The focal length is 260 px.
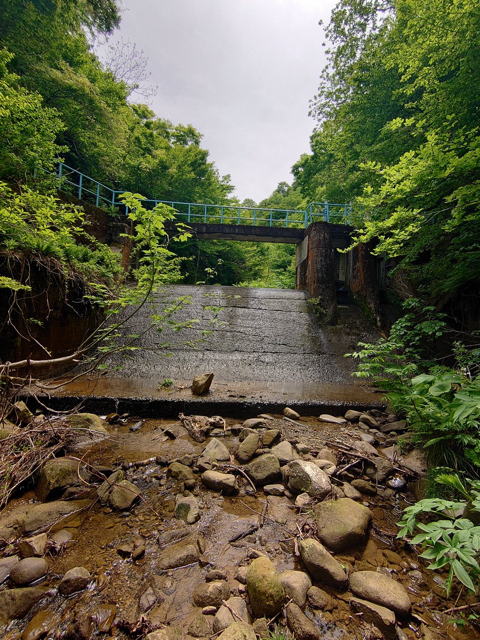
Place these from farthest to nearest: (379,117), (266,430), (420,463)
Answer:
(379,117) > (266,430) > (420,463)

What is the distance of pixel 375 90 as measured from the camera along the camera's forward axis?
804cm

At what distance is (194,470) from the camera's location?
247 cm

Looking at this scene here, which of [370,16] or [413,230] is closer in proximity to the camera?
[413,230]

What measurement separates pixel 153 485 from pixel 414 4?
31.5 feet

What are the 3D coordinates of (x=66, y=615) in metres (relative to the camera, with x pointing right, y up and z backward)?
(-0.85, -1.45, -1.25)

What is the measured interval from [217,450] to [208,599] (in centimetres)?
138

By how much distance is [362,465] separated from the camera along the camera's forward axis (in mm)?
2521

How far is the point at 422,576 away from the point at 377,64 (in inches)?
478

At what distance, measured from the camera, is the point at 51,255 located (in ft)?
15.1

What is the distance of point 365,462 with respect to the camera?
254 centimetres

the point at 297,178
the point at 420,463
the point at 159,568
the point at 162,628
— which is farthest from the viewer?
the point at 297,178

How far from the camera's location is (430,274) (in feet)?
17.8

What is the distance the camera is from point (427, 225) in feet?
13.6

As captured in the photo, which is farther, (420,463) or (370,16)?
(370,16)

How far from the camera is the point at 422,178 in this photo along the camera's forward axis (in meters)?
2.95

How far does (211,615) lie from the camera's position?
126cm

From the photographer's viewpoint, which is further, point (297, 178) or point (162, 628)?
point (297, 178)

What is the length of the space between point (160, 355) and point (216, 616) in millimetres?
4821

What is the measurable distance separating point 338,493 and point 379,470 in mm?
605

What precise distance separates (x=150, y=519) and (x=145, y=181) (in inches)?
598

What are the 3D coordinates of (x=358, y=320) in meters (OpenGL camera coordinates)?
(3.71, -0.02, -7.97)

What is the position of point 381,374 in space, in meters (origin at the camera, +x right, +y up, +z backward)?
(3.05, -1.18, -5.50)
